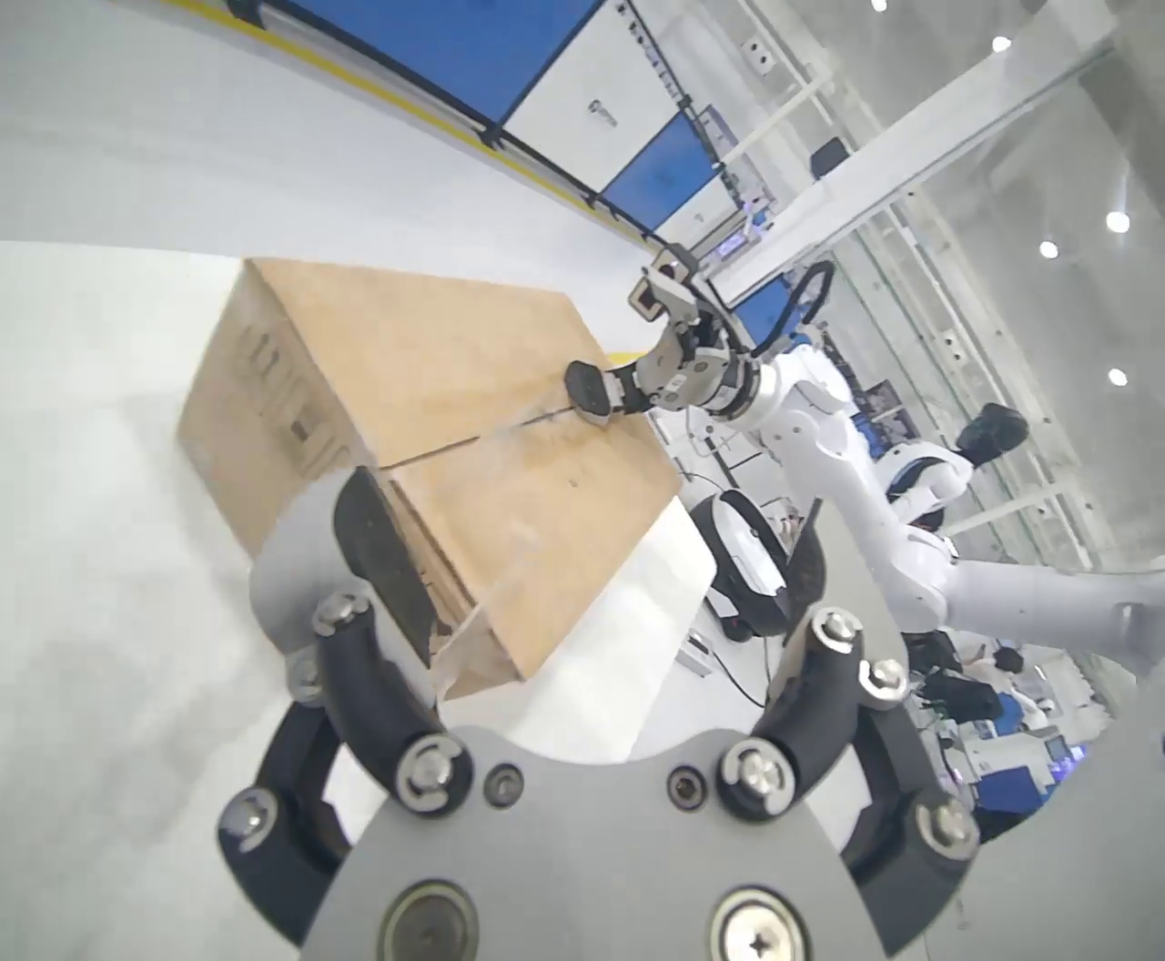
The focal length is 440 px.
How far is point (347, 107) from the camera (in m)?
1.702
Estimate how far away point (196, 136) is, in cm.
110.7
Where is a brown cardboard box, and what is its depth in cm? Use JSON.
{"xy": [325, 369], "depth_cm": 19.4}
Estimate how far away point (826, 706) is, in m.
0.068
